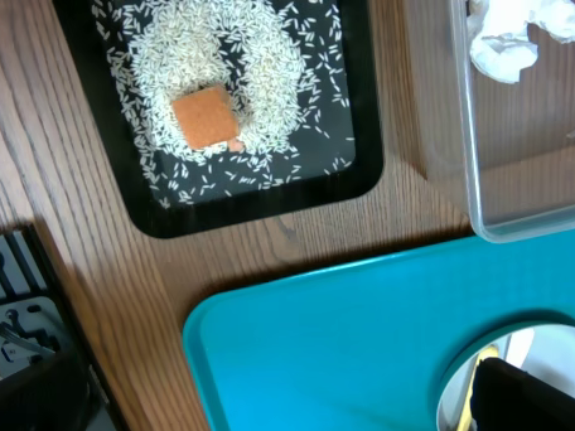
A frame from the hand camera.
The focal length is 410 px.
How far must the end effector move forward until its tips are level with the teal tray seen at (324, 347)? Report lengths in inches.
9.1 inches along the approach axis.

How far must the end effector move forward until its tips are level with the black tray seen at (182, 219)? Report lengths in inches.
8.8 inches along the approach axis.

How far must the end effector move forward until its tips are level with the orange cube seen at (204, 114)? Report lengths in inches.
8.5 inches along the approach axis.

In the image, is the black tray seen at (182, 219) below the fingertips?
No.

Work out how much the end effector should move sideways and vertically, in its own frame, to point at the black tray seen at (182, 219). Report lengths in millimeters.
Move the gripper 78 millimeters left and 65 millimeters down.

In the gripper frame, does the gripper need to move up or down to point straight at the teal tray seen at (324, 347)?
For pointing at the teal tray seen at (324, 347), the required vertical shift in gripper coordinates is down.

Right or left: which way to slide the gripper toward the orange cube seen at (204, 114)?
I'm going with left.

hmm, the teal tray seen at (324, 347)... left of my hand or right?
Right.

